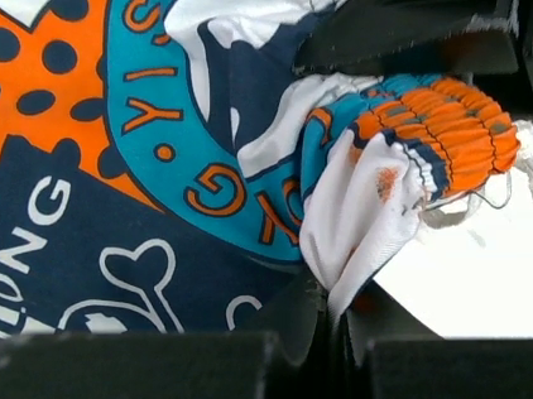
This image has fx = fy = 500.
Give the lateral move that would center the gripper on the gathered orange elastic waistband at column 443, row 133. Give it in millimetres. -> Right 29 mm
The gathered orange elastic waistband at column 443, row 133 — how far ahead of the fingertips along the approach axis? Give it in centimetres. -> 0.8 cm
